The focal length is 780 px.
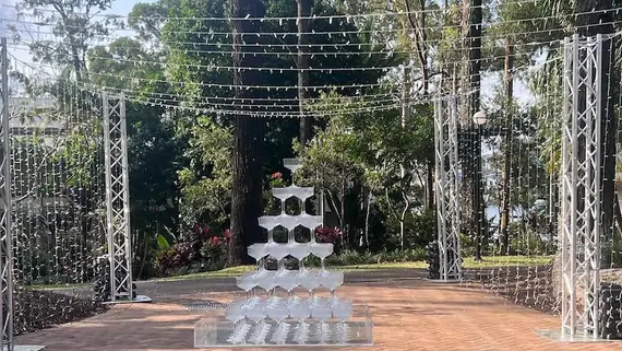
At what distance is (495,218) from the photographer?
2206 cm

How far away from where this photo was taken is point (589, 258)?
26.7ft

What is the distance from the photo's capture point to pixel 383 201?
66.1ft

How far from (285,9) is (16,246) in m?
12.2

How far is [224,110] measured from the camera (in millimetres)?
15074

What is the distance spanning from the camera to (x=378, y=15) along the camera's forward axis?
24.8 meters

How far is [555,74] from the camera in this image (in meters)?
13.6

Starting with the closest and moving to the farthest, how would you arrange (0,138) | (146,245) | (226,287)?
(0,138) < (226,287) < (146,245)

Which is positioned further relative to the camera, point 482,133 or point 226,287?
point 482,133

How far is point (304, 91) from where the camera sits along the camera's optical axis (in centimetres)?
2027

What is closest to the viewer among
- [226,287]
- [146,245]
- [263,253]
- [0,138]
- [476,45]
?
[263,253]

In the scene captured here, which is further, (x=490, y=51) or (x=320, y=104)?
(x=490, y=51)

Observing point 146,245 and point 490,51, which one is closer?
point 146,245

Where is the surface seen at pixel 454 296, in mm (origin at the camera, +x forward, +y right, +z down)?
(11903, 2209, 1865)

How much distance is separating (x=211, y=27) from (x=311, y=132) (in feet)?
12.7

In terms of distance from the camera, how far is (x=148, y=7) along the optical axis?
101ft

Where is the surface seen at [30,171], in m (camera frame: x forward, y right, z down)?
(13.19, -4.67, -0.06)

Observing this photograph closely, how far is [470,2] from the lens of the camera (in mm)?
19635

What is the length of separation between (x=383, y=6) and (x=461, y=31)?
5.50 metres

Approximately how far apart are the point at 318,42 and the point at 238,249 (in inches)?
255

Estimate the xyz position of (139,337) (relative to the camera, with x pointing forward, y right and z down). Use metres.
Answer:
(8.40, -1.85, 1.74)

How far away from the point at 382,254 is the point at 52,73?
1117cm

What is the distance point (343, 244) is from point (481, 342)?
12.1m
